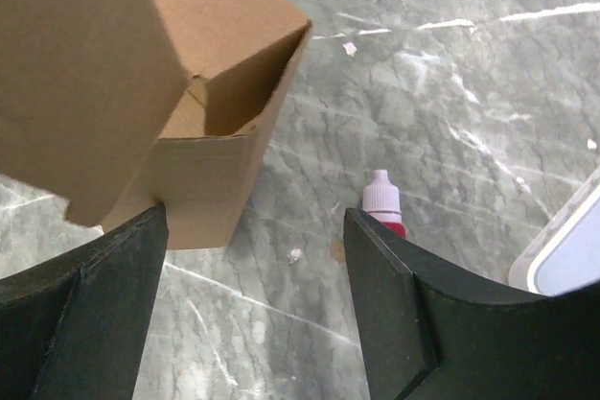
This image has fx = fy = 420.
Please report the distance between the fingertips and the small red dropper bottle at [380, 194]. 6.6 centimeters
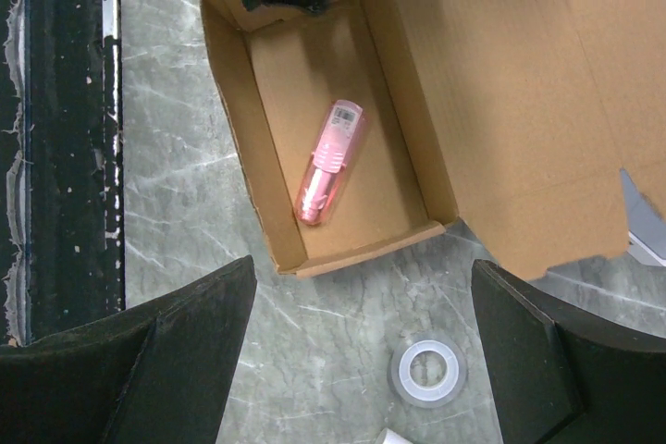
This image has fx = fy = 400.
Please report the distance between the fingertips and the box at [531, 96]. 13.6 centimeters
